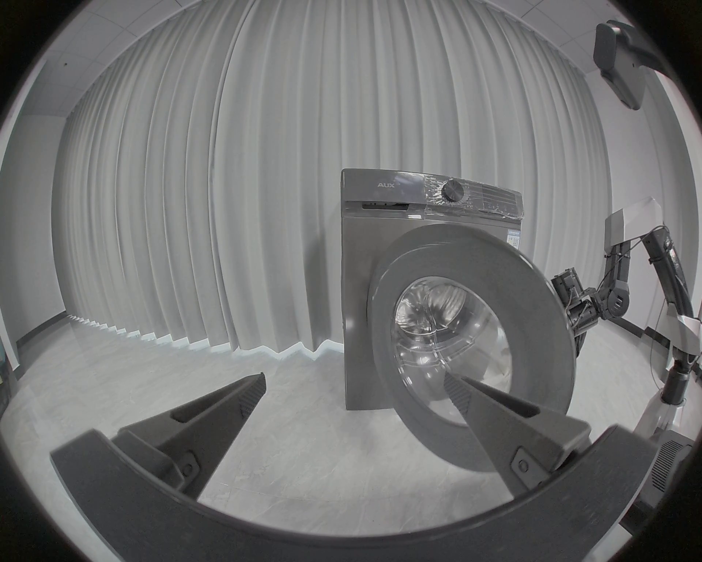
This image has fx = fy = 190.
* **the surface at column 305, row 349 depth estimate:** 1086 millimeters
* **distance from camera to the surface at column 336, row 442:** 545 millimeters
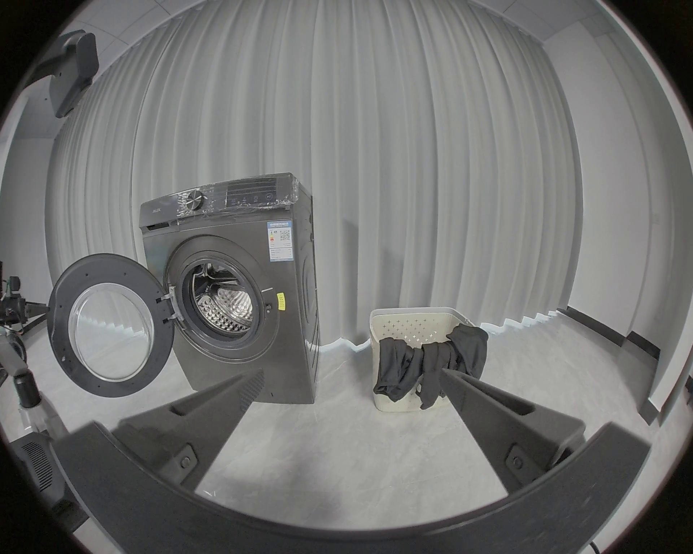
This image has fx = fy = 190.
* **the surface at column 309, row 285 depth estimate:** 752 millimeters
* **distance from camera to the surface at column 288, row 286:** 531 millimeters
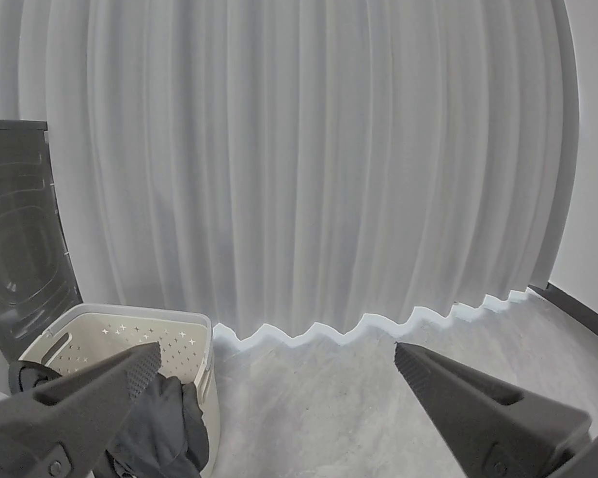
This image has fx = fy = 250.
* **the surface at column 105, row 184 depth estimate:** 631 millimeters
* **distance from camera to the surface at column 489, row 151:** 809 millimeters
